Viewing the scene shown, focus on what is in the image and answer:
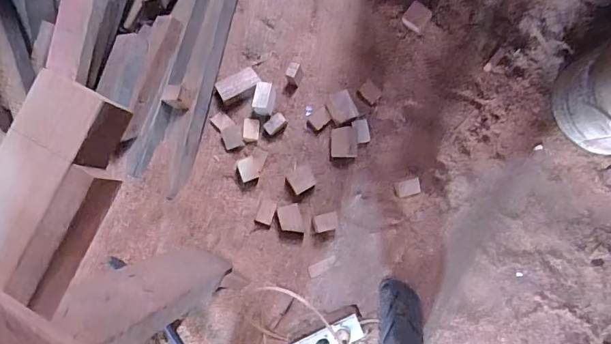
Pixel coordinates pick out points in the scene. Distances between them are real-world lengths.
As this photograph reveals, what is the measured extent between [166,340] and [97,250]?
0.260 meters

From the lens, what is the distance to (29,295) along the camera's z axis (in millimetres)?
296

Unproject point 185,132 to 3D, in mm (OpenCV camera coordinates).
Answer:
(-293, -95, 1065)

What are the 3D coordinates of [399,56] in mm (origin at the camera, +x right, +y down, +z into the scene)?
(247, -305, 1154)

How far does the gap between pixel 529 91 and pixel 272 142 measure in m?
0.675

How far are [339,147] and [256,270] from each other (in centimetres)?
37.8

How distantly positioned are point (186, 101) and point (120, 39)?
0.206m

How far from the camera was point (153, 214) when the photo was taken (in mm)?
1033

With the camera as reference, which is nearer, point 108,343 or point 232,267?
point 108,343

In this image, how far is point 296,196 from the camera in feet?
3.715

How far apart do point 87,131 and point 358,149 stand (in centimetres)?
90.0

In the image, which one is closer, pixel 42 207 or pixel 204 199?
pixel 42 207

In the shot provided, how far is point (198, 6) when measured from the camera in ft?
3.687

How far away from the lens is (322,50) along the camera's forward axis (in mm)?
1177

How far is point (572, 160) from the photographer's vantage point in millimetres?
1122

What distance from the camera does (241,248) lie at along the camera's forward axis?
108.3cm

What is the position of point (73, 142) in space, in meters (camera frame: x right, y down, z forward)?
(-0.158, -0.020, 0.297)

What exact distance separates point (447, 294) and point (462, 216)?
0.209 meters

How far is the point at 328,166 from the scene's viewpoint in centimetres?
114.8

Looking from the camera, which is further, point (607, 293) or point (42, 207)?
point (607, 293)

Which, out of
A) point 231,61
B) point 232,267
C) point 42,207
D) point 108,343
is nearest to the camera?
point 42,207

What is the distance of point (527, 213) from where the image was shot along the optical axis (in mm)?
1145

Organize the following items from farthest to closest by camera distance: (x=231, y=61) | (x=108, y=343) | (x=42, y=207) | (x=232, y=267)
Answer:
(x=231, y=61)
(x=232, y=267)
(x=108, y=343)
(x=42, y=207)
